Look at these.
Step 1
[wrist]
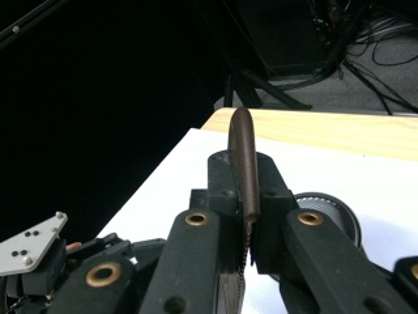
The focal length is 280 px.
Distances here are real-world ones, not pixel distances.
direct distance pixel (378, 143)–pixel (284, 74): 4.6 ft.
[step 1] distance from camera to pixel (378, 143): 1.3 ft.
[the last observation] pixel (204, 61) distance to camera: 5.3 ft.
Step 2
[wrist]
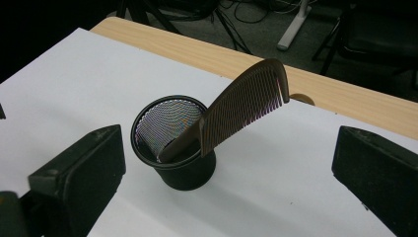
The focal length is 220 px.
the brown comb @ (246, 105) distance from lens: 0.5 ft.
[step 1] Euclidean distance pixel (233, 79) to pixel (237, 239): 5.2 ft.
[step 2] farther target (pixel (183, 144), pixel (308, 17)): Pixel (308, 17).
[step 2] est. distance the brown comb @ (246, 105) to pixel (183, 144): 0.3 ft.
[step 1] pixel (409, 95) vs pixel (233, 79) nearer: Pixel (409, 95).
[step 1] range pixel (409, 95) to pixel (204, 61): 3.3 ft.
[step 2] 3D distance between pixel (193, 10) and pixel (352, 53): 3.8 ft.
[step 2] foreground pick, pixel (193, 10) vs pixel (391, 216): Pixel (391, 216).
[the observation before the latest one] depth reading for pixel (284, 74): 5.6 ft.
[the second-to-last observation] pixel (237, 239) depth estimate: 0.3 ft.
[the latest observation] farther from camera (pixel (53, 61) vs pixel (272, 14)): Pixel (272, 14).
